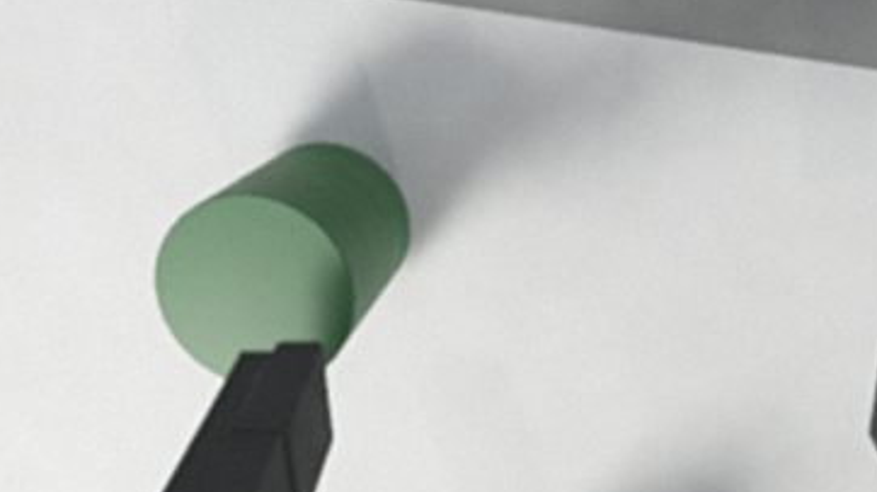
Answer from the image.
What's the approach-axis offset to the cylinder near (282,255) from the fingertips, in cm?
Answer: Moving straight along its axis, the tool tip reaches the level of the cylinder near (282,255) after 1.3 cm.
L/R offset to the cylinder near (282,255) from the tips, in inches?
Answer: The sideways correction needed to align the end effector with the cylinder near (282,255) is 2.3 in to the left.
